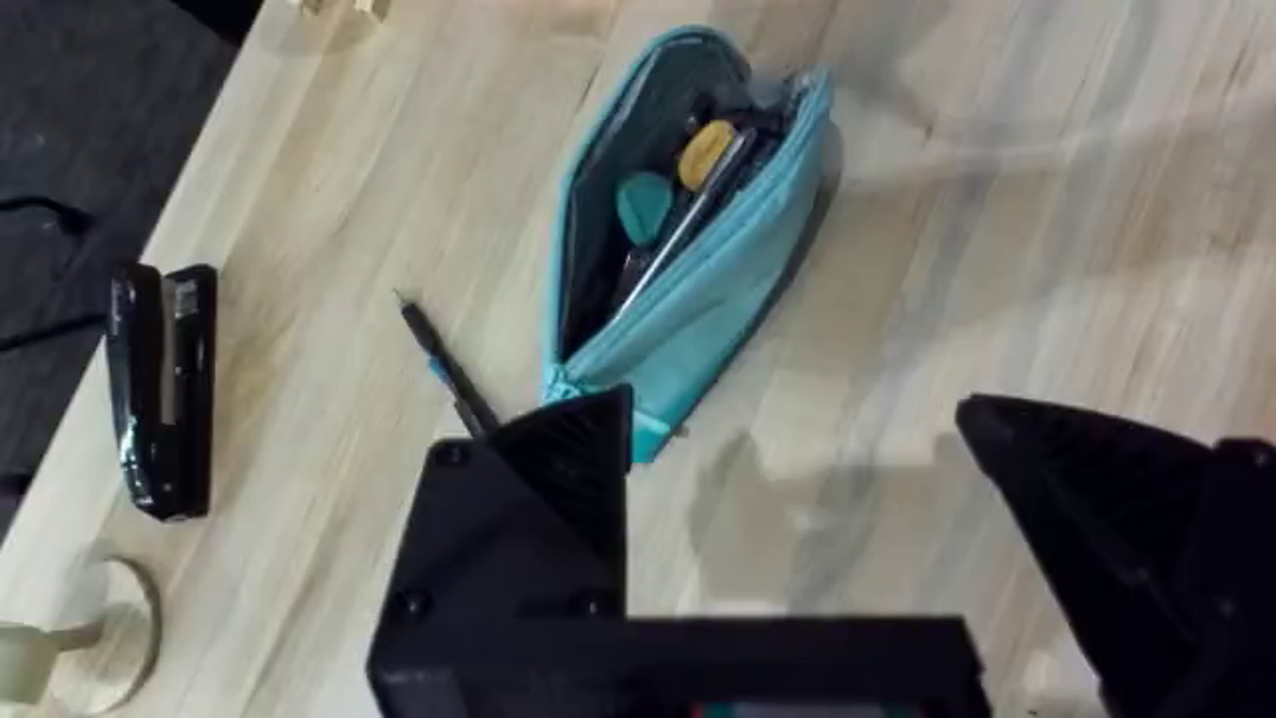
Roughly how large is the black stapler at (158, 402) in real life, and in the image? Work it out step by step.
Actual size ≈ 16.8 cm
Opposite edges: (156, 517), (162, 276)
Apparent size = sqrt((162 - 156)^2 + (517 - 276)^2) = 241 px
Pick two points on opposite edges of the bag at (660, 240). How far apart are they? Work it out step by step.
Actual size ≈ 11.8 cm
Opposite edges: (561, 204), (780, 284)
Apparent size = sqrt((780 - 561)^2 + (284 - 204)^2) = 233 px
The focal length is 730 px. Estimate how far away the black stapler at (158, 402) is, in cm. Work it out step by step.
Distance = focal length * actual size / apparent size = 730 * 16.8 / 241 = 50.9 cm
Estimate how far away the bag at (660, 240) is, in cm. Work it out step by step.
Distance = focal length * actual size / apparent size = 730 * 11.8 / 233 = 37.0 cm
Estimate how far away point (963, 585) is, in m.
0.35
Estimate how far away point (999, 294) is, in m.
0.37
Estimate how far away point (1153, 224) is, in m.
0.35
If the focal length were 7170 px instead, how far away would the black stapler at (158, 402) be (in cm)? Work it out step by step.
Distance = focal length * actual size / apparent size = 7170 * 16.8 / 241 = 499.8 cm
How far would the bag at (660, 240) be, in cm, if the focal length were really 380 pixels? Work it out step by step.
Distance = focal length * actual size / apparent size = 380 * 11.8 / 233 = 19.2 cm
